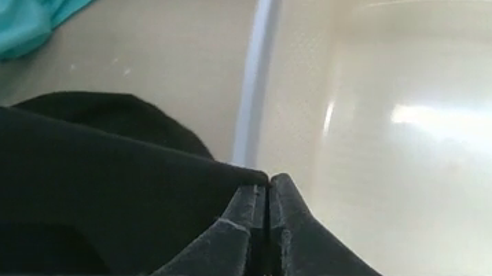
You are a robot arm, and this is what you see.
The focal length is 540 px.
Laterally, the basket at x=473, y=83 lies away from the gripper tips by 18.6 cm to the right.
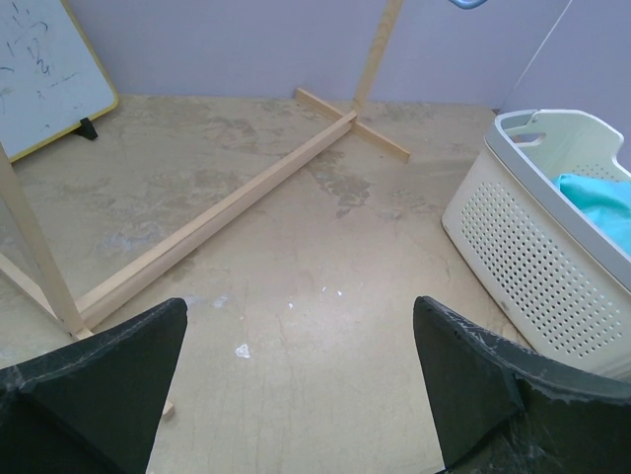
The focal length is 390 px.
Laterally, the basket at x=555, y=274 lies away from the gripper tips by 29.8 cm to the right.
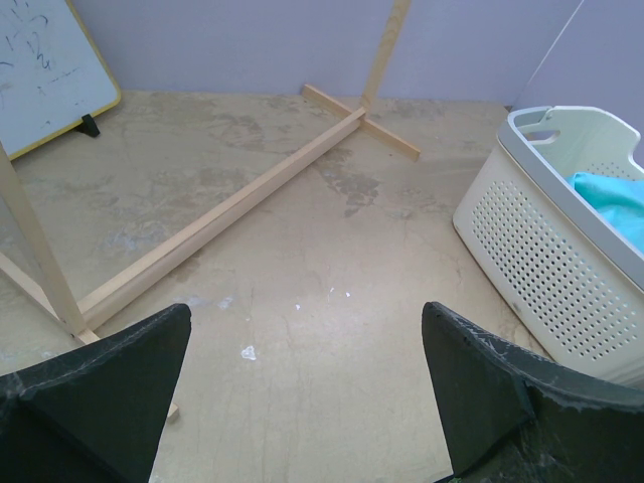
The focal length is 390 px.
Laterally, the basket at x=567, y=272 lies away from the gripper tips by 29.8 cm to the right.
